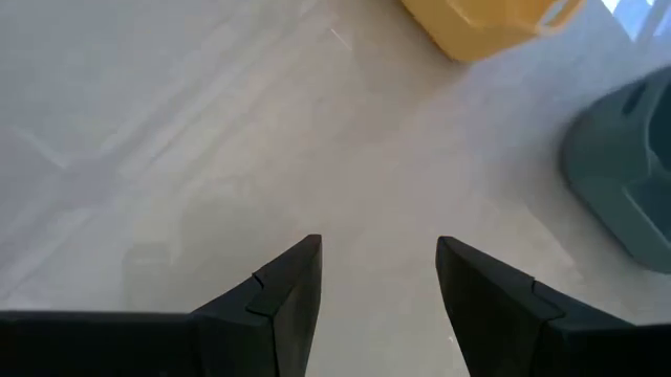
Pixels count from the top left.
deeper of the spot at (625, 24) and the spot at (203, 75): spot at (625, 24)
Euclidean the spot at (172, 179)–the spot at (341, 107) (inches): 4
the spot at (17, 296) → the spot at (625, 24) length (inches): 18
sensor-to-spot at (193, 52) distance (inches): 7
